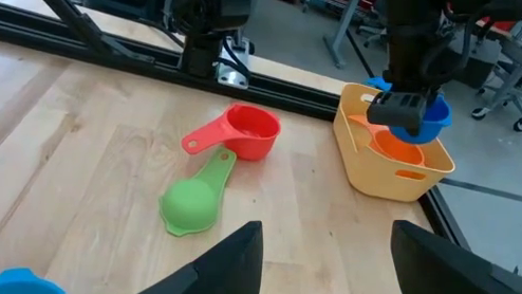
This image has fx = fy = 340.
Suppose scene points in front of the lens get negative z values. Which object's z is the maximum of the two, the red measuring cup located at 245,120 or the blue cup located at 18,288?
the blue cup

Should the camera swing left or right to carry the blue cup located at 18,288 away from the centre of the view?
right

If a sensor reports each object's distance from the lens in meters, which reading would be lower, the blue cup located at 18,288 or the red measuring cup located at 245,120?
the blue cup

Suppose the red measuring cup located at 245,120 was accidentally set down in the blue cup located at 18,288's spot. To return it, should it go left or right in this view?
right

